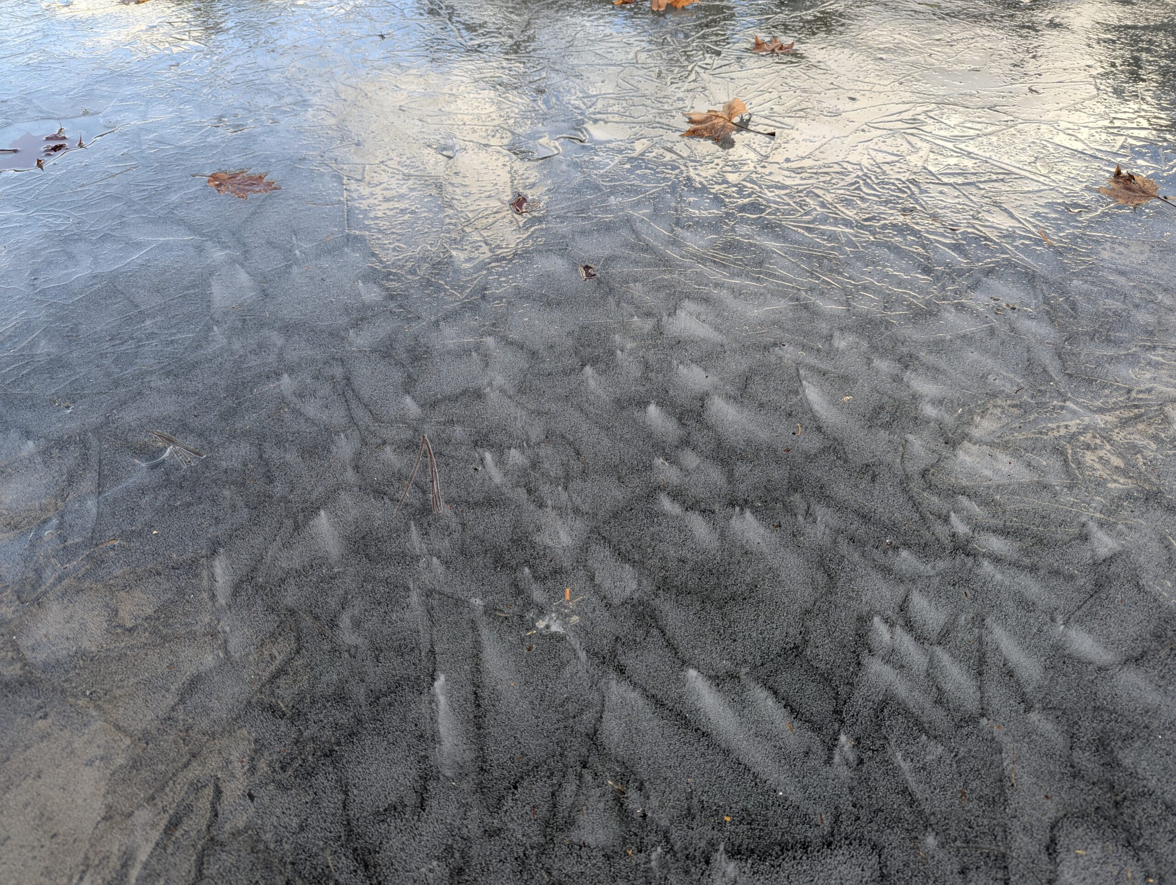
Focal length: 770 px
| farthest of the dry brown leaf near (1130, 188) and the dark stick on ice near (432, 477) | the dry brown leaf |
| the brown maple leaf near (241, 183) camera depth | 1.33 m |
